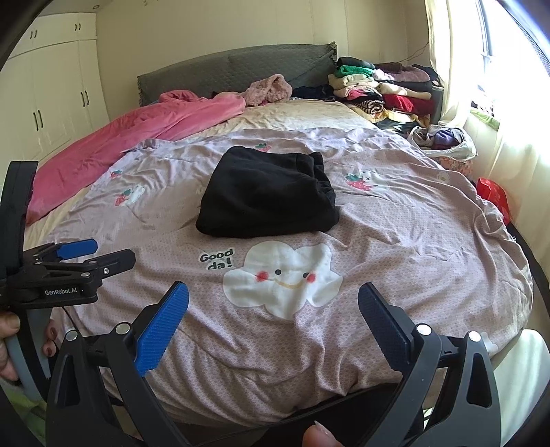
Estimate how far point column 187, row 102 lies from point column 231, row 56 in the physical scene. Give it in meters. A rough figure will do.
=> 1.11
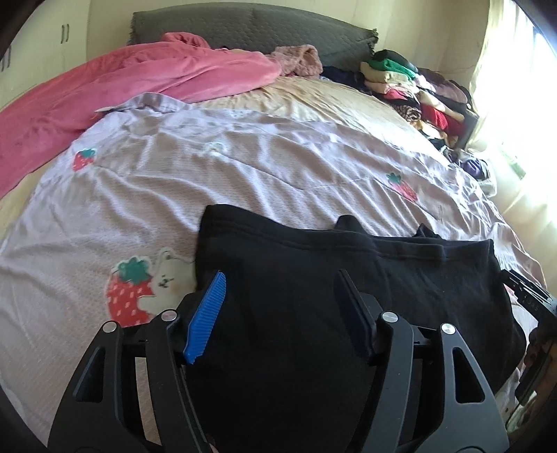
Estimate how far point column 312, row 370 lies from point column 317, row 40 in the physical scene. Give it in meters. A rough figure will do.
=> 1.96
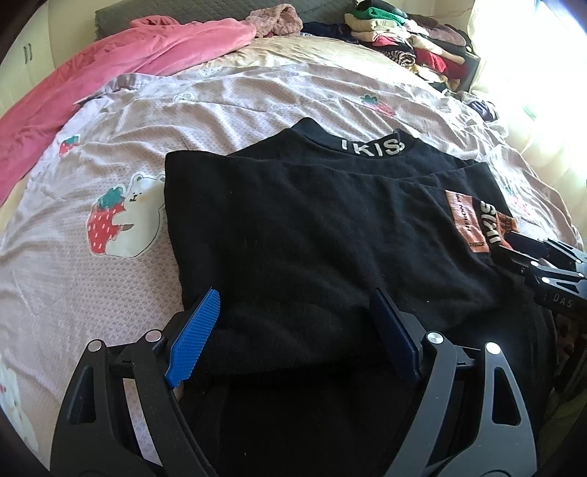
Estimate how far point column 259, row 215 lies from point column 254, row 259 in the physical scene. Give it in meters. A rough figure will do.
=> 0.03
